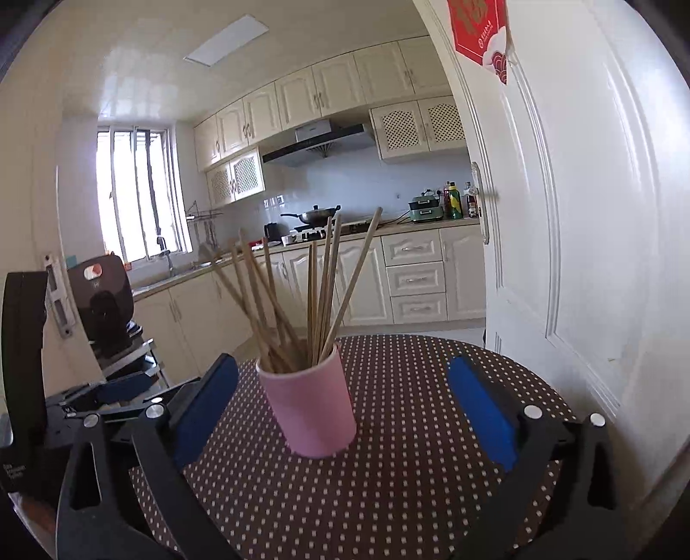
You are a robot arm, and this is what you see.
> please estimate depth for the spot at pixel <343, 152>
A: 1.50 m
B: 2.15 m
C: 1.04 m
B
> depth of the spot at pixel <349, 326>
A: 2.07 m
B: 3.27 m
A
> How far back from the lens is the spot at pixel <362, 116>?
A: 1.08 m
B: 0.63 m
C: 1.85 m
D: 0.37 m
C
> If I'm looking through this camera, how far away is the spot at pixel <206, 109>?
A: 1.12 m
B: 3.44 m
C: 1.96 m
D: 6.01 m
C
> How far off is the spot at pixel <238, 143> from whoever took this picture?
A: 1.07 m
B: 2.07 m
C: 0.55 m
B
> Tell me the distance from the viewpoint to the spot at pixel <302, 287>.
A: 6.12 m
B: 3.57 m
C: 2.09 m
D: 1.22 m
C
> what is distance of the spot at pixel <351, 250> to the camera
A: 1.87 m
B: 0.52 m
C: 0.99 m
A
